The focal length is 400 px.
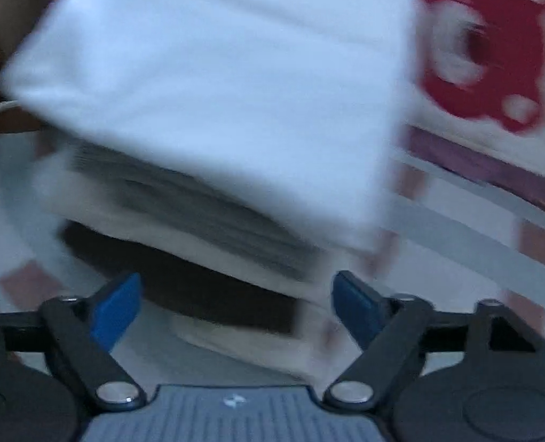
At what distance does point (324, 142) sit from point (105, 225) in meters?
0.19

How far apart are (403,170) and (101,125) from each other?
418mm

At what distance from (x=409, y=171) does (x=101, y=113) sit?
0.42m

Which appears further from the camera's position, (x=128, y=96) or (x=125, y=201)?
(x=125, y=201)

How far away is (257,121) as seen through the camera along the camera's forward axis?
0.21 m

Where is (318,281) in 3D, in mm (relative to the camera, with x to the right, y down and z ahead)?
(32, 42, 274)

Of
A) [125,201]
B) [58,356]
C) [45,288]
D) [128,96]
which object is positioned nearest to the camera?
[58,356]

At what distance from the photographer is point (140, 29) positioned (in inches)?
9.05

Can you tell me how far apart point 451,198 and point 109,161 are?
16.30 inches

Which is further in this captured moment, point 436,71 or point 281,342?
point 436,71

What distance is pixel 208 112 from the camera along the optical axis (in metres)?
0.21

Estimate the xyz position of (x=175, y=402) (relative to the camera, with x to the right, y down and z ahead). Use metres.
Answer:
(-0.016, 0.031, 0.062)

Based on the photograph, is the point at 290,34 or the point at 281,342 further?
the point at 281,342

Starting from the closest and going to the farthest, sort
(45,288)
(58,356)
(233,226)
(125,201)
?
(58,356) < (233,226) < (125,201) < (45,288)

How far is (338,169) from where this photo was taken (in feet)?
0.68

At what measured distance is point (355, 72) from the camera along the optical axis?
24.5 cm

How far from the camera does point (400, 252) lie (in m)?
0.42

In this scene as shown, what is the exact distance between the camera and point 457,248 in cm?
42.8

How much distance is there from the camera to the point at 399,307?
9.7cm

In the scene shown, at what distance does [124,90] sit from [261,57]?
89mm

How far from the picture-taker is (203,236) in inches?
10.62

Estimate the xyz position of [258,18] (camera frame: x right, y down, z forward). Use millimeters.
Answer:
(-8, -145, 262)

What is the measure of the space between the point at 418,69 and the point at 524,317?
0.35 meters
